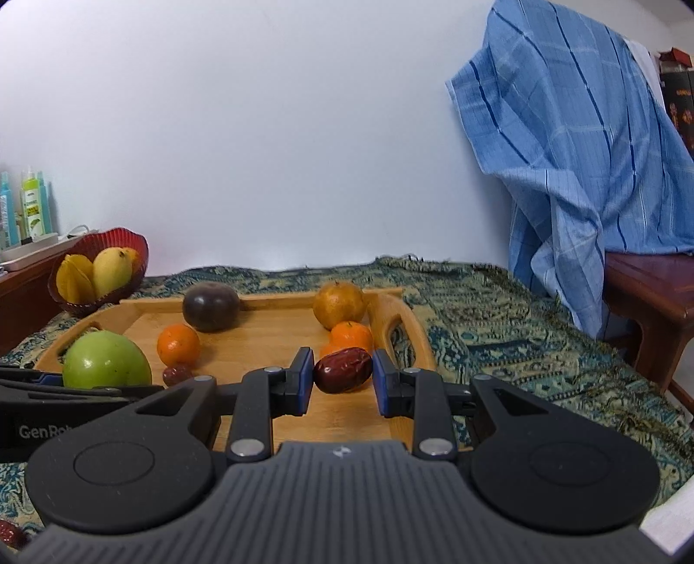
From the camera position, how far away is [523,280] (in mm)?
639

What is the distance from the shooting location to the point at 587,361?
253mm

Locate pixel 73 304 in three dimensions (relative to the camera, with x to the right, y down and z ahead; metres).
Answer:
(-0.449, 0.045, 0.396)

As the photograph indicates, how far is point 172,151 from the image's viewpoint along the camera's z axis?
23.85 inches

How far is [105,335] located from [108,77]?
0.798m

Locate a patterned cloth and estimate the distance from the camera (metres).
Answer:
(520, 329), 0.323 metres

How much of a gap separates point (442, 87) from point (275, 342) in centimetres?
61.0

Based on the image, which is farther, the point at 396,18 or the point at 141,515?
the point at 396,18

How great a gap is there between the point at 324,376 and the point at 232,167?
0.607 metres

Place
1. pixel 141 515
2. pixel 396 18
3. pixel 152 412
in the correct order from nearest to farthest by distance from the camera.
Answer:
pixel 141 515
pixel 152 412
pixel 396 18

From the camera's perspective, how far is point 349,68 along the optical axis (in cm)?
56.8

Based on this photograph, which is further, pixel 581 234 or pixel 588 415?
pixel 581 234

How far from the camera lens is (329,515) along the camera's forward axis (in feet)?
0.131

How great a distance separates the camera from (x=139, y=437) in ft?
0.169

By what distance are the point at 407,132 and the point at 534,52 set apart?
330mm

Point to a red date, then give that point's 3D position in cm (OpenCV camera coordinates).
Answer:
(342,369), at (-0.1, 3.9, 13.3)

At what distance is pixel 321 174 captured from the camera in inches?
25.09

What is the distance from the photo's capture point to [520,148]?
21.42 inches

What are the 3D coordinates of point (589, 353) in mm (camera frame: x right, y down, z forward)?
(263, 82, 266)
